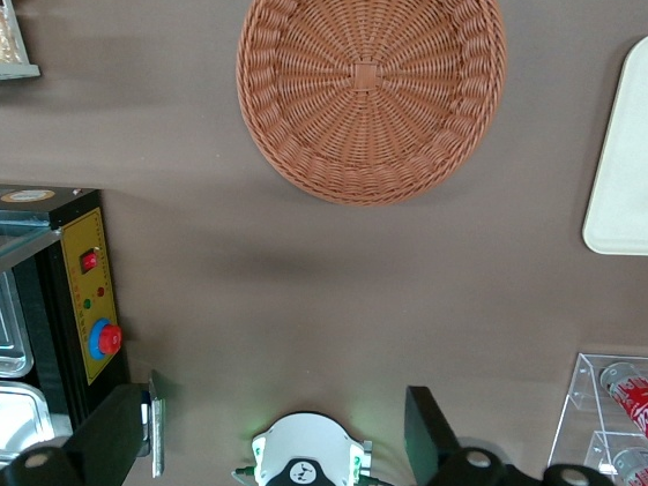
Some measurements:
From the camera's point of view, is the spot at (475, 67) or the spot at (191, 360) farther away?
A: the spot at (191, 360) B: the spot at (475, 67)
A
From the camera's point of view, is the spot at (528, 132) or the spot at (53, 468) farther away?
A: the spot at (53, 468) B: the spot at (528, 132)
B
Depth reading at the spot at (314, 312)?
A: 49 inches B: 26 inches
B
Let me know the depth of the tray at pixel (635, 163).
A: 56 inches B: 22 inches C: 35 inches D: 88 inches
B
How far is the spot at (415, 319) from me, looking through this camera?
A: 12 inches B: 26 inches C: 18 inches D: 9 inches
B
Please report the distance between the lens and the spot at (254, 230).
A: 24 inches B: 9 inches C: 15 inches
A
Give me the direct distance from the spot at (528, 132) to the tray at pixel (635, 163). Round it.
5 inches
Tell me how far it is between the spot at (191, 360) and the spot at (53, 468).
A: 7 inches B: 13 inches C: 25 inches
C
